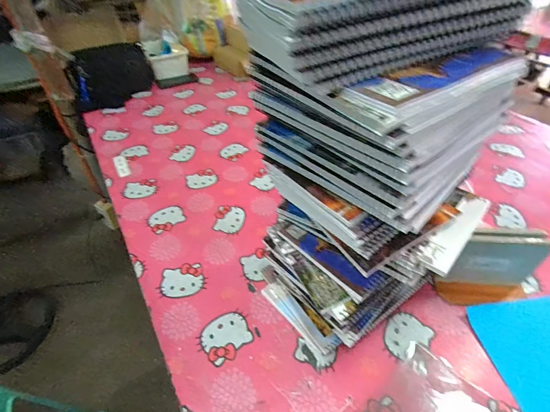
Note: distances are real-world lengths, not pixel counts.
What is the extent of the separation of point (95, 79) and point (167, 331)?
1.003 m

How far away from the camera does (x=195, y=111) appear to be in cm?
108.9

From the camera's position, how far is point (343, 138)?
0.270m

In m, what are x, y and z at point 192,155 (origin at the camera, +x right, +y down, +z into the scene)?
(-0.238, -0.147, 0.914)

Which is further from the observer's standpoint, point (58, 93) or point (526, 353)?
point (58, 93)

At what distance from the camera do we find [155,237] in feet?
2.241

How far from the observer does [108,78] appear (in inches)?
45.95

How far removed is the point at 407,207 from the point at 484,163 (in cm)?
70.2

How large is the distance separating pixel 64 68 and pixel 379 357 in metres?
1.285

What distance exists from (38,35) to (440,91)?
3.867 ft

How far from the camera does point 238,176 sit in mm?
831

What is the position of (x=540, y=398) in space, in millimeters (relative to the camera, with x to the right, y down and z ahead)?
(372, 271, 442)

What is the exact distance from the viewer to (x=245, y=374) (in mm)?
473

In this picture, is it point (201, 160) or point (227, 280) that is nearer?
point (227, 280)

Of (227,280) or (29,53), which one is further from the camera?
(29,53)

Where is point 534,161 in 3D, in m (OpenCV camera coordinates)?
(0.679, -0.116, 0.824)

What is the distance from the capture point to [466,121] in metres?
0.258

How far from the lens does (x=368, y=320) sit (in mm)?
473

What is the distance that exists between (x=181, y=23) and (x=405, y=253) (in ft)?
4.619

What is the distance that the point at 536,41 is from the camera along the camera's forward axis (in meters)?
1.624

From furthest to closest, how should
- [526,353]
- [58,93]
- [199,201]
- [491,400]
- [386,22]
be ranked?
[58,93] → [199,201] → [526,353] → [491,400] → [386,22]

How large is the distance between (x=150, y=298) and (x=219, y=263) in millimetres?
138

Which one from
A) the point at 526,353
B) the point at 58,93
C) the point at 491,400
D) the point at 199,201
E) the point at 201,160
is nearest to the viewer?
the point at 491,400
